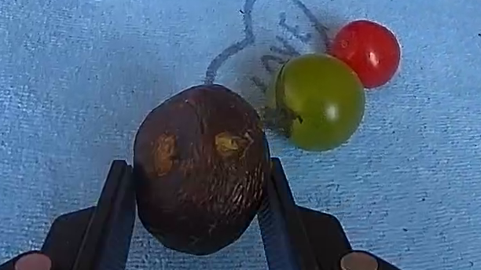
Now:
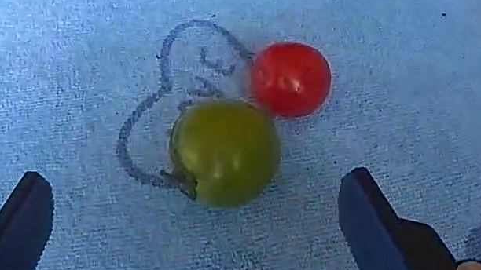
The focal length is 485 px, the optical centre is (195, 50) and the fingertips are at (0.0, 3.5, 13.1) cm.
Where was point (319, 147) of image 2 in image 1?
[381, 118]
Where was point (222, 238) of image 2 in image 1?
[300, 179]
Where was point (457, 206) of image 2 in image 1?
out of view
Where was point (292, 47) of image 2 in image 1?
[374, 27]
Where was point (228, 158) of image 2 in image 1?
[326, 106]
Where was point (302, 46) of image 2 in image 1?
[382, 28]
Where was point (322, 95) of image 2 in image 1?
[391, 73]
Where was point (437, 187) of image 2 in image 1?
[471, 170]
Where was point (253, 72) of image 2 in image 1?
[331, 42]
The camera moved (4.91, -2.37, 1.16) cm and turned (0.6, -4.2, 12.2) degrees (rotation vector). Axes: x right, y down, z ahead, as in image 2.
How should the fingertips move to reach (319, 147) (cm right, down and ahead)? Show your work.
Match in image 1: (381, 118)
Lens distortion: too large to triangulate
Depth by eye ≈ 16.9 cm
Right of the camera ≈ 4.5 cm
Down from the camera ≈ 3.5 cm
From the fingertips = (right, down, depth) - fingertips = (4.5, 3.5, 16.9) - (0.0, 3.5, 13.1) = (4.5, 0.0, 3.8) cm
Between the fingers? no
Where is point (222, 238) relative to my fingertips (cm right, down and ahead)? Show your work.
Match in image 1: (300, 179)
Lens distortion: large, but it has little effect on this depth
Without the rotation = (300, 179) rotated by (-0.6, 4.2, -12.2) degrees = (364, 158)
Shift in x = 364 - 222 = 142 px
Pixels from centre = 364 - 195 = 169 px
Depth = (focal length · move right - pixels from centre · move ahead) / shift = (485 · 4.91 - 169 · 1.16) / 142 = (2381.35 - 196.04) / 142 = 2185.31 / 142 = 15.4 cm
Right of the camera ≈ 0.9 cm
Down from the camera ≈ 6.3 cm
From the fingertips = (right, down, depth) - fingertips = (0.9, 6.3, 15.4) - (0.0, 3.5, 13.1) = (0.9, 2.8, 2.3) cm
Between the fingers? no
